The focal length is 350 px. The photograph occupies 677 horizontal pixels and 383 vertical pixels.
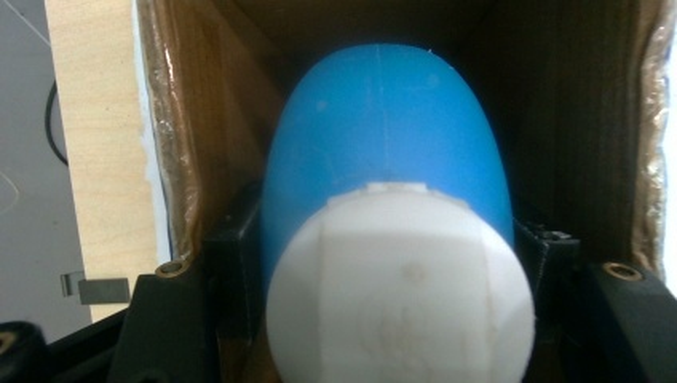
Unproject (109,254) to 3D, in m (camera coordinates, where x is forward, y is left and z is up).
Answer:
(0.274, 0.183, -0.050)

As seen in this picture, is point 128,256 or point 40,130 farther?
point 40,130

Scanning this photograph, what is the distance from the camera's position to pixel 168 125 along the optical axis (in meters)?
0.077

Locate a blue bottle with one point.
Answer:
[384,120]

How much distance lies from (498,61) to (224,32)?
9.9cm

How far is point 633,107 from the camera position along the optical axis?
7.0 cm

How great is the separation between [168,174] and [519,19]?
0.381 ft

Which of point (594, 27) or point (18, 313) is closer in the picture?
point (594, 27)

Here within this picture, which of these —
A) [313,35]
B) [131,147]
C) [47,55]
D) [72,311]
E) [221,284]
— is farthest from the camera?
[72,311]

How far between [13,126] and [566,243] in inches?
52.85

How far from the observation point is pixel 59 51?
0.266m

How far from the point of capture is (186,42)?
8.0cm

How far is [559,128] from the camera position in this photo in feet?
0.316

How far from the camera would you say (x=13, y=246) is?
1014mm

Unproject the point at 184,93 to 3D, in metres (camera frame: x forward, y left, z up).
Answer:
(0.079, 0.035, 0.022)

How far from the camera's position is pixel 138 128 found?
0.261 metres

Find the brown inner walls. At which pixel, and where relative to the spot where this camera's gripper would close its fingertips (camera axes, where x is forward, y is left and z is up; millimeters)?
(200,120), offset (-28, 44, 25)

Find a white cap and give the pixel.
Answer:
[399,296]

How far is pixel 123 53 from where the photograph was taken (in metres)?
0.258

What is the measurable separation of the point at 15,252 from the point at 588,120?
139.3 cm
